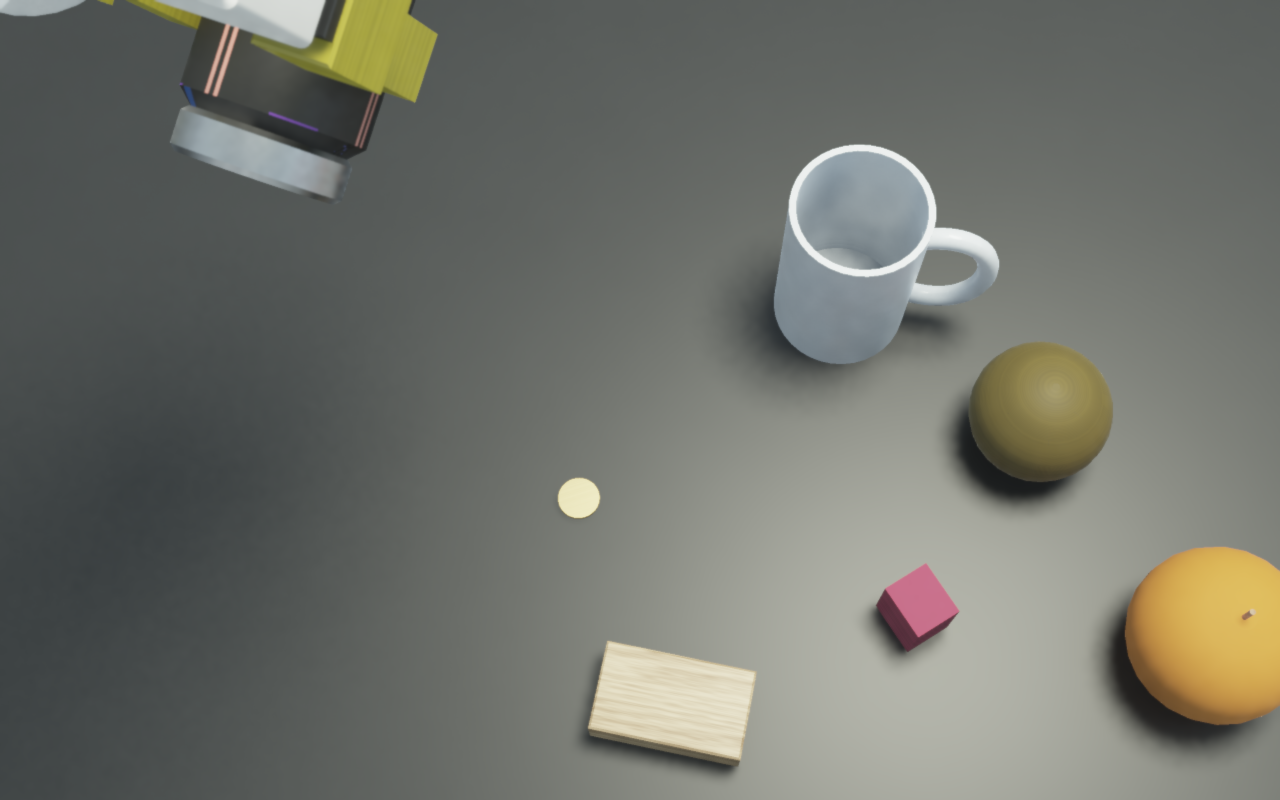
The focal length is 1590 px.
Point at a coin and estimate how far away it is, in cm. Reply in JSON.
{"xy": [578, 498], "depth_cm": 77.8}
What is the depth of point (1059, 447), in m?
0.728
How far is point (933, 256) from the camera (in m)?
0.822
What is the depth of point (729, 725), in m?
0.718
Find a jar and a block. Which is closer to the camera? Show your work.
Jar: at (270, 115), depth: about 47.9 cm
Block: at (672, 703), depth: about 72.1 cm
Comparison: 47.9 < 72.1
Answer: jar
